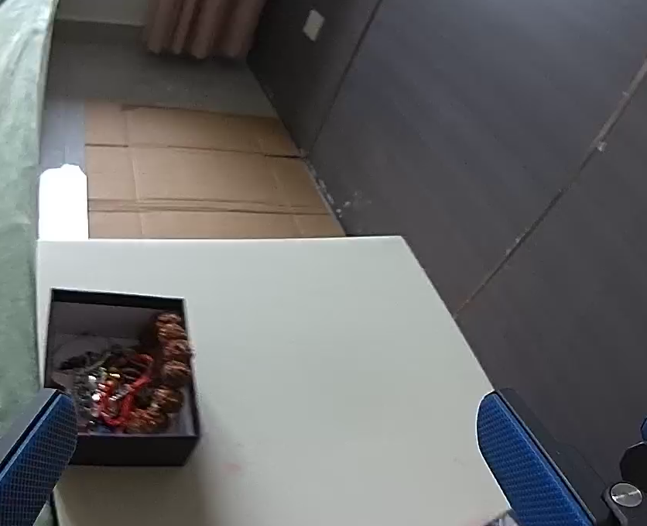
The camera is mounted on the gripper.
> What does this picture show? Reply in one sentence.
A robot's gripper with blue-padded fingers is over a white table holding an open black box of beads and jewelry-like items, with flattened cardboard on the floor and a dark wall beyond.
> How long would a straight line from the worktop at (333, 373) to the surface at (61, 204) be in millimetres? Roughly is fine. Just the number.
868
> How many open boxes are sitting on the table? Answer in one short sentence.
There is one open box on the table.
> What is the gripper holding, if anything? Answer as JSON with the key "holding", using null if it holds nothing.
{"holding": null}
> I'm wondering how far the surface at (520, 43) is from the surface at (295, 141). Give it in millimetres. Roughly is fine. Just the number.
888
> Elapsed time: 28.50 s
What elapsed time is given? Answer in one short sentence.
The elapsed time is 28.50 s.
